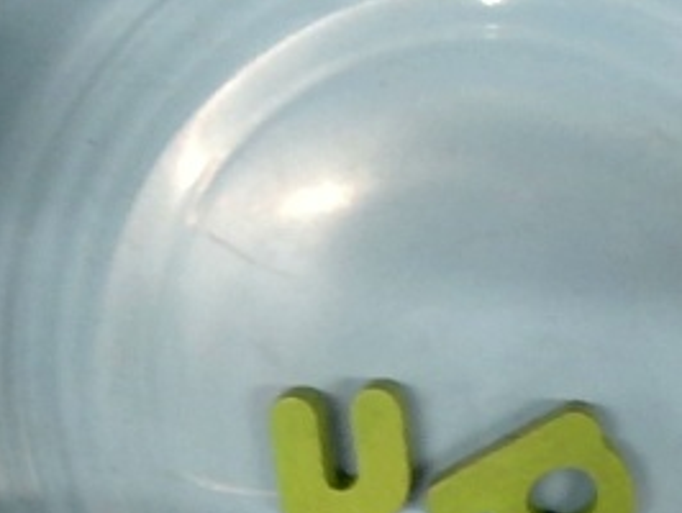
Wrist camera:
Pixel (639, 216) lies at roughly 16.3 cm from the camera.
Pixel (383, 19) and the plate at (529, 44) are 2.4 cm apart.
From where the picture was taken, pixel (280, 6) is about 16.7 cm away.
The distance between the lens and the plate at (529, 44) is 16.3 cm.
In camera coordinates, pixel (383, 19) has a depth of 16.6 cm.
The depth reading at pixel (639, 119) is 16.2 cm.
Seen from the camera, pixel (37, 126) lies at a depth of 16.9 cm.
